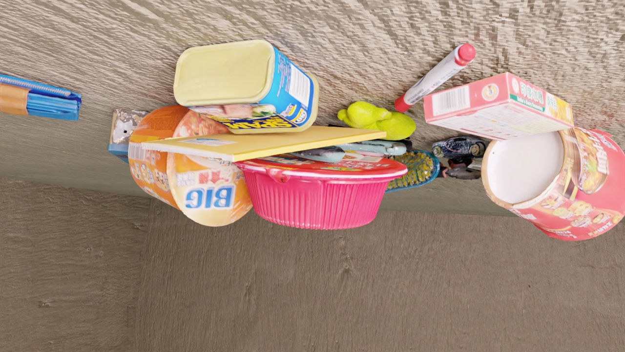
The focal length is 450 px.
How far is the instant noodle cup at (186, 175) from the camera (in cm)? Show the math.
Opposite edges: (130, 171), (242, 171)
Physical span ≈ 13.7 cm
Span in pixels = 242 - 130 = 112 px
Distance from the camera = focal length * physical span / span in pixels = 450 * 13.7 / 112 = 55.0 cm
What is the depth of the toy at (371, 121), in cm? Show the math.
Opposite edges: (340, 110), (413, 132)
Physical span ≈ 8.9 cm
Span in pixels = sqrt((413 - 340)^2 + (132 - 110)^2) = 76 px
Distance from the camera = focal length * physical span / span in pixels = 450 * 8.9 / 76 = 52.7 cm
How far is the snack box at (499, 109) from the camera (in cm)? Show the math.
Opposite edges: (427, 123), (562, 99)
Physical span ≈ 13.0 cm
Span in pixels = sqrt((562 - 427)^2 + (123 - 99)^2) = 137 px
Distance from the camera = focal length * physical span / span in pixels = 450 * 13.0 / 137 = 42.7 cm
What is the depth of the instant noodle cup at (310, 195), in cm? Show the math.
Opposite edges: (245, 180), (407, 172)
Physical span ≈ 17.8 cm
Span in pixels = sqrt((407 - 245)^2 + (180 - 172)^2) = 162 px
Distance from the camera = focal length * physical span / span in pixels = 450 * 17.8 / 162 = 49.4 cm
